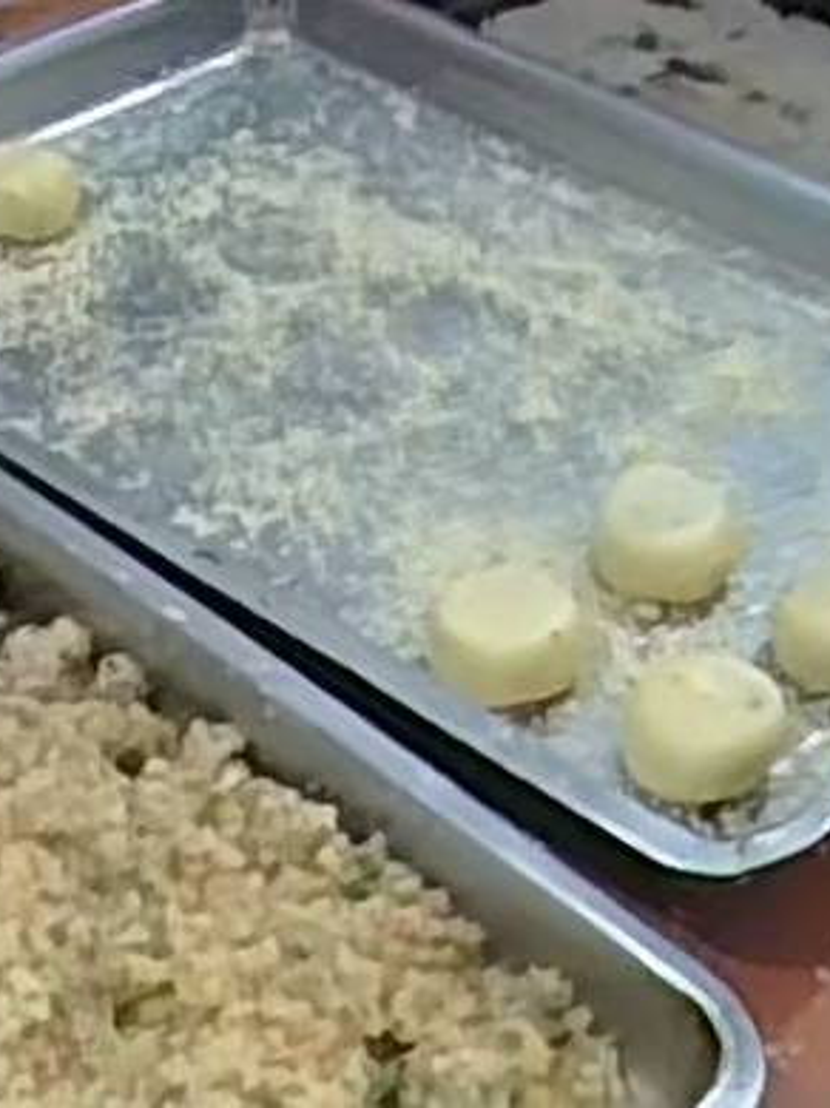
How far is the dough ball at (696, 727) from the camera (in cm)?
65.4
